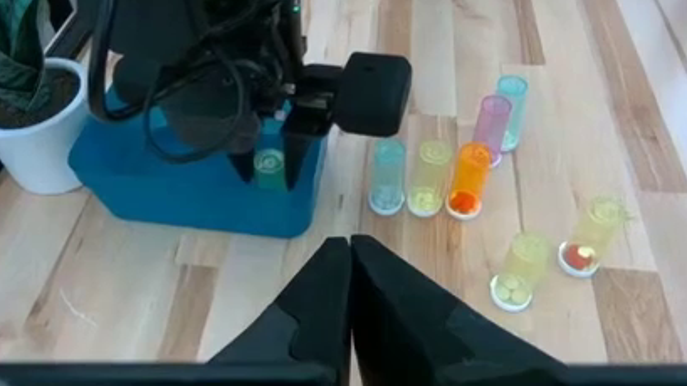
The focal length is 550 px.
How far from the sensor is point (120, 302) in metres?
0.381

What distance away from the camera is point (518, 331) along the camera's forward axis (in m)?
0.369

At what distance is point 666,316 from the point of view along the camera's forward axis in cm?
37.6

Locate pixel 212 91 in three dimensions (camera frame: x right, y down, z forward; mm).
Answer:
(-66, -51, 268)

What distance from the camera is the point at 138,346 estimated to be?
36.1 centimetres

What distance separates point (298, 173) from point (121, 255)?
0.505 ft

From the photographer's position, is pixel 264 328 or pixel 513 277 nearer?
pixel 264 328

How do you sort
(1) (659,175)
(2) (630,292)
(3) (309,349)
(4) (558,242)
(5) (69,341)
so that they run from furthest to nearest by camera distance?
(1) (659,175) → (4) (558,242) → (2) (630,292) → (5) (69,341) → (3) (309,349)

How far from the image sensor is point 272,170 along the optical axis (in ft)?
1.230

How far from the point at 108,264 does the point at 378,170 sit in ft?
0.703

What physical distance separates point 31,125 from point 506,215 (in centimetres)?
37.7

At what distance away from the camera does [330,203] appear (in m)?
0.435

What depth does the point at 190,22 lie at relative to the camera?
211 millimetres

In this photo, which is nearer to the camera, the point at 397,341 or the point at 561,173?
the point at 397,341

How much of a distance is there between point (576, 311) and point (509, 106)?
0.500 ft

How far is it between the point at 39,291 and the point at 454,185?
31.6cm

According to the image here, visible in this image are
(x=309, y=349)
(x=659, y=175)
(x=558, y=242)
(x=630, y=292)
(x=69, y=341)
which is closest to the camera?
(x=309, y=349)

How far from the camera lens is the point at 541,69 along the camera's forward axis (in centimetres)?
53.5

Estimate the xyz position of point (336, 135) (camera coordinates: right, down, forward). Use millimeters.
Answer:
(-7, -52, 483)

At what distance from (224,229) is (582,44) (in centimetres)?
40.3

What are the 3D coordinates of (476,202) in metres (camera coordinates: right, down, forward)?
(0.099, 0.006, 0.418)

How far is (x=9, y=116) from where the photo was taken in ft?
1.343

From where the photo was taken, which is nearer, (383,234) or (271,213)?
(271,213)
